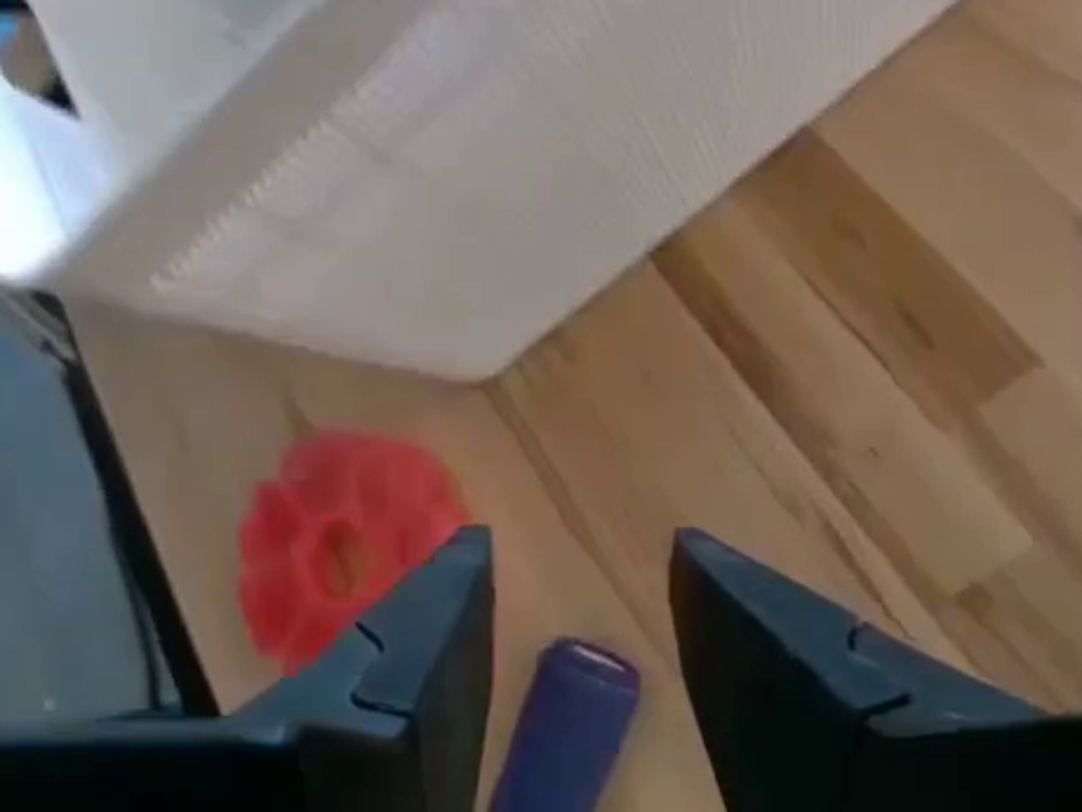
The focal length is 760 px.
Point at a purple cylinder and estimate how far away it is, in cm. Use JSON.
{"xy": [556, 719], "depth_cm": 30.3}
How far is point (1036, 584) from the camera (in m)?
0.262
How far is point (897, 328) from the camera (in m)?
0.294
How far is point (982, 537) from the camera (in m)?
0.271
